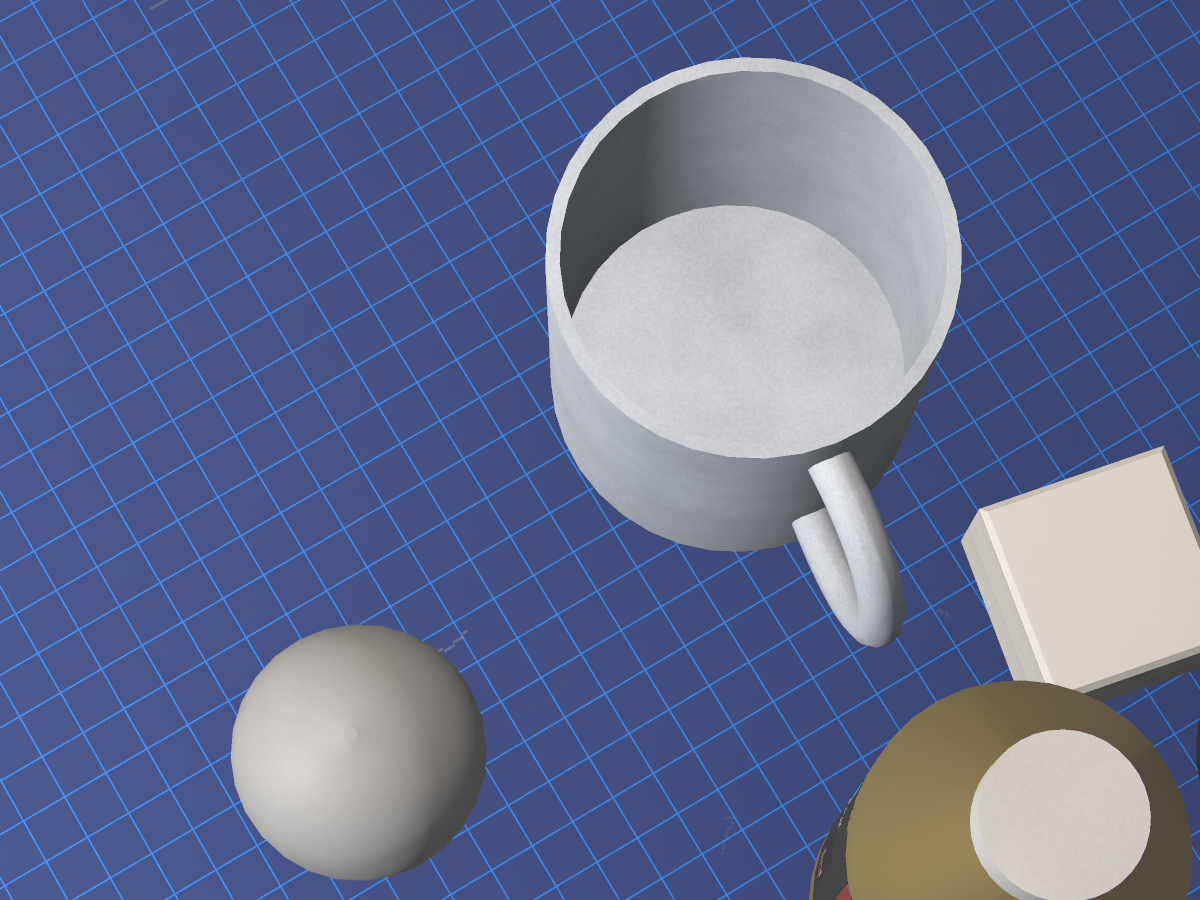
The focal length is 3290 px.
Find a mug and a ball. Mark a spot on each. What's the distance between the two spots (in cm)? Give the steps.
Mug: at (752, 315), depth: about 78.1 cm
Ball: at (359, 752), depth: about 70.5 cm
Offset across the image: about 13.0 cm
Depth offset = 78.1 - 70.5 = 7.6 cm
Distance = sqrt(offset across the image^2 + depth offset^2) = sqrt(13.0^2 + 7.6^2) = 15.1 cm
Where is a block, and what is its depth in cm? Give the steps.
Location: (1093, 578)
Edge pixels: (1060, 481), (1133, 691)
Apparent span = sqrt((1133 - 1060)^2 + (691 - 481)^2) = 222 px
Real span: about 5.2 cm
Depth = focal length * real span / apparent span = 3290 * 5.2 / 222 = 77.1 cm
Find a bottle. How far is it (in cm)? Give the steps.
Location: (1011, 807)
Edge pixels: (856, 789), (1178, 789)
Apparent span = 1178 - 856 = 322 px
Real span: about 6.1 cm
Depth = focal length * real span / apparent span = 3290 * 6.1 / 322 = 62.3 cm
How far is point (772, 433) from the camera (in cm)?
77.5
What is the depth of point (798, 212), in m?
0.782
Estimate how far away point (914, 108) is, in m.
0.797
